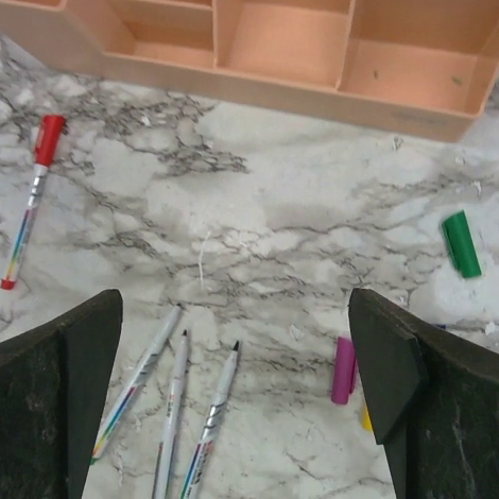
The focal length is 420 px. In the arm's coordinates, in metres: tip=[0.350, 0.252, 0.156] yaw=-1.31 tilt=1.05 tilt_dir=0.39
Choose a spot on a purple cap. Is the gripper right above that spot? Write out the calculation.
Purple cap: pixel (345, 360)
Where the gripper would land: (286, 302)
Gap right in the picture ≈ 0.038 m
Gap up in the picture ≈ -0.037 m
Picture right, in the arm's axes = (cos(yaw), sin(yaw)) = (cos(-1.31), sin(-1.31)) = (0.258, -0.966)
Picture up, in the arm's axes = (-sin(yaw), cos(yaw)) = (0.966, 0.258)
Move = gap right * picture right + gap up * picture up = 0.038 * (0.258, -0.966) + (-0.037) * (0.966, 0.258) = (-0.026, -0.046) m
New position = tip + move = (0.350, 0.252) + (-0.026, -0.046) = (0.324, 0.206) m
Distance to move = sqrt((-0.026)^2 + (-0.046)^2) = 0.053 m
Lined up (within 0.02 m)? 0.053 >= 0.02, so no
